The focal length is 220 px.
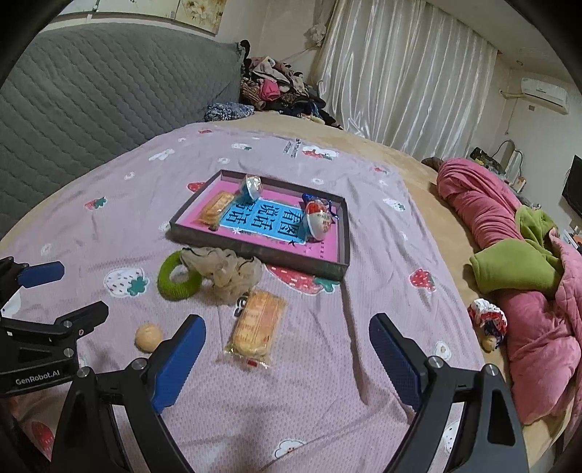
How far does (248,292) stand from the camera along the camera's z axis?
10.80 inches

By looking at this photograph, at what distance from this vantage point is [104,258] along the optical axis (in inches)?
10.53

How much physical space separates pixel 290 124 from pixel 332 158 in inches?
24.25

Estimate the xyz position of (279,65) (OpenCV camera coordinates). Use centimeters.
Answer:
(-9.0, -177.0, 153.7)

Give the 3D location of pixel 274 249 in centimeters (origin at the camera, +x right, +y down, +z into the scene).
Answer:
(-2.2, -0.8, 33.3)

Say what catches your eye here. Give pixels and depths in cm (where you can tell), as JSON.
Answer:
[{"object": "beige scrunchie", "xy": [227, 271], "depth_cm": 25.6}, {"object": "walnut", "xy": [148, 337], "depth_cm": 19.5}, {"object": "green ring scrunchie", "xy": [178, 278]}, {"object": "shallow grey tray", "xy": [255, 253], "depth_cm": 34.3}]

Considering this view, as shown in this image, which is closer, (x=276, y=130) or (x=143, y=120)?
(x=143, y=120)

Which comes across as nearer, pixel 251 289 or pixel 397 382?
pixel 397 382

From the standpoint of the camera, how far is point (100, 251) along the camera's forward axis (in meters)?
0.274

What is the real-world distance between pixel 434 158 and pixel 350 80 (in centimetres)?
131.6

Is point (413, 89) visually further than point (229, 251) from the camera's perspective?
Yes

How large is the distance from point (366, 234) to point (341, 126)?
216.2cm

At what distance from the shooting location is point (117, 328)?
20.3 cm

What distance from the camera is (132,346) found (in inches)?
7.64

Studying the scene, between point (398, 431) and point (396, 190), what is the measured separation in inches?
27.88

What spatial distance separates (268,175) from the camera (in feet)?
1.770

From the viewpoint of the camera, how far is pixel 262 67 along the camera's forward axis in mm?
1456

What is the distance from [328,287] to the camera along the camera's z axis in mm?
336
